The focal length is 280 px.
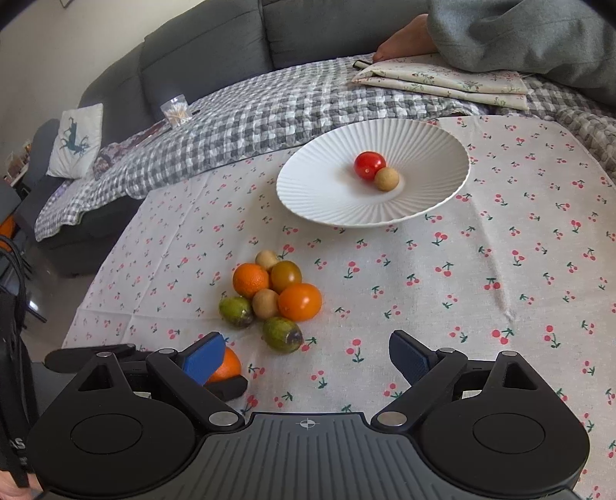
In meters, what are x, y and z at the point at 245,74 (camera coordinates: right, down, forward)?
(-0.218, -0.663, 0.820)

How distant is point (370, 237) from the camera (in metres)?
0.280

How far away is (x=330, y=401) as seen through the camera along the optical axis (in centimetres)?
18.9

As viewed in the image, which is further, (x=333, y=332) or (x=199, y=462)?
(x=333, y=332)

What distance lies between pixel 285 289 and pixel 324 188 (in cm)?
14.0

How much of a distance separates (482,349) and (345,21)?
911 millimetres

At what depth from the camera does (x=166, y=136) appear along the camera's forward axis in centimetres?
60.6

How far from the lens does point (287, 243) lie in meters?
0.311

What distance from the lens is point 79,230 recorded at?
76.3cm

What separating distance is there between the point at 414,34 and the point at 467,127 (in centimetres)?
31.8

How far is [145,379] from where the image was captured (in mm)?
77

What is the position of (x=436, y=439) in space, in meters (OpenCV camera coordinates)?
(0.026, 0.036, 0.047)

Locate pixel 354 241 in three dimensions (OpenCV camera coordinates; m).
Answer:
(0.045, -0.024, 0.283)

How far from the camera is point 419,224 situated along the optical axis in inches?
10.54

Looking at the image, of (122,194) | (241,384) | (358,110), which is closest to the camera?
(241,384)

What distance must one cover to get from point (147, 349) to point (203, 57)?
40.64 inches

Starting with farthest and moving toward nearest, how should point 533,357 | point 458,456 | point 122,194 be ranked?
point 122,194 > point 533,357 > point 458,456

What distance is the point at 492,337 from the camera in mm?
175

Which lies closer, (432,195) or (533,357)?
(533,357)

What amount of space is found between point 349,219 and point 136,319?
285 millimetres

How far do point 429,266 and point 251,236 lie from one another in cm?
20.5

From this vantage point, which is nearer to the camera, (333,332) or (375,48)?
(333,332)

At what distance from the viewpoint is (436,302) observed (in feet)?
0.688
